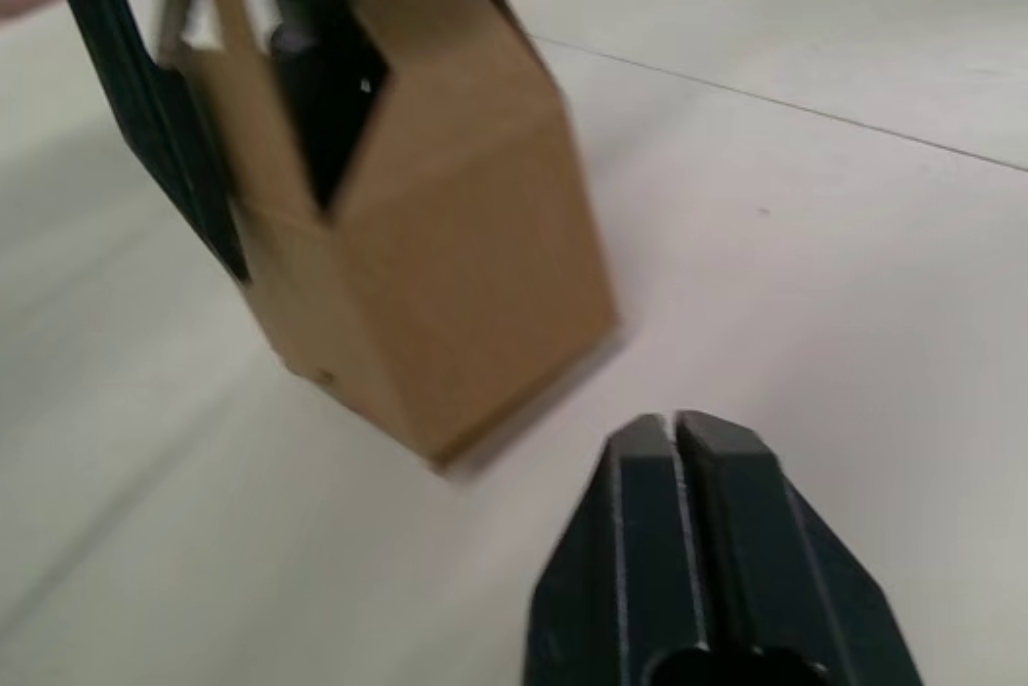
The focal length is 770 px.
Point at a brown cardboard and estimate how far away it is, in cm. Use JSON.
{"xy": [440, 290], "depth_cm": 17.5}
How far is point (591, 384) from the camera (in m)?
0.210
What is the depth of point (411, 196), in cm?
16.3
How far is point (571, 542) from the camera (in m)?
0.071
